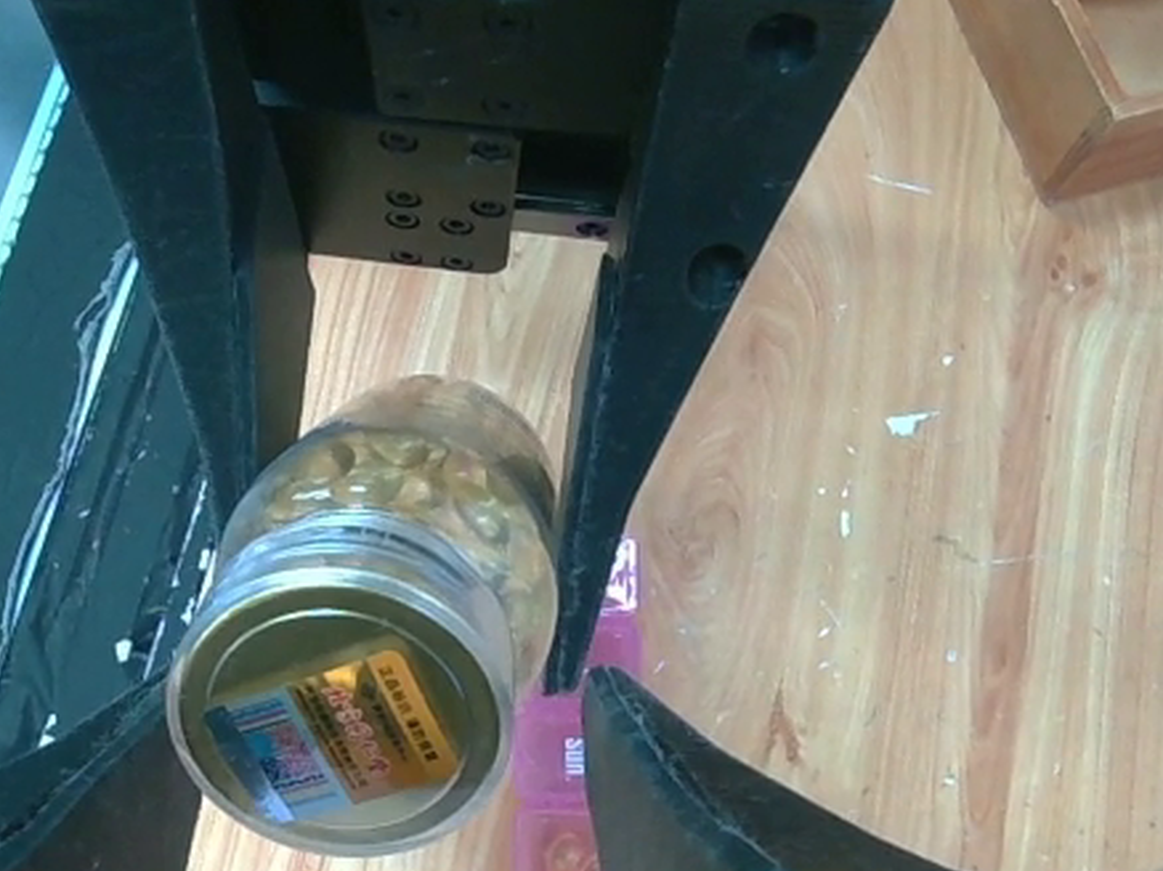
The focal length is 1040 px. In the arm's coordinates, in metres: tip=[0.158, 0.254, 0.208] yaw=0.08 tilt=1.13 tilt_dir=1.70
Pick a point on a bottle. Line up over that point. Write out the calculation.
Bottle: pixel (367, 643)
Spot straight below the gripper: (393, 694)
Offset right in the picture ≈ 0.002 m
Offset up in the picture ≈ 0.000 m
Picture right, in the arm's axes = (cos(yaw), sin(yaw)) = (cos(0.08), sin(0.08)) = (0.997, 0.080)
Picture up, in the arm's axes = (-sin(yaw), cos(yaw)) = (-0.080, 0.997)
Move = offset right × picture right + offset up × picture up = 0.002 × (0.997, 0.080) + 0.000 × (-0.080, 0.997) = (0.002, 0.000) m
Target = tip + move = (0.158, 0.254) + (0.002, 0.000) = (0.160, 0.254) m
Length of the move = √(0.002² + 0.000²) = 0.002 m
Lined up before the move (within 0.02 m)? 0.002 < 0.02, so yes
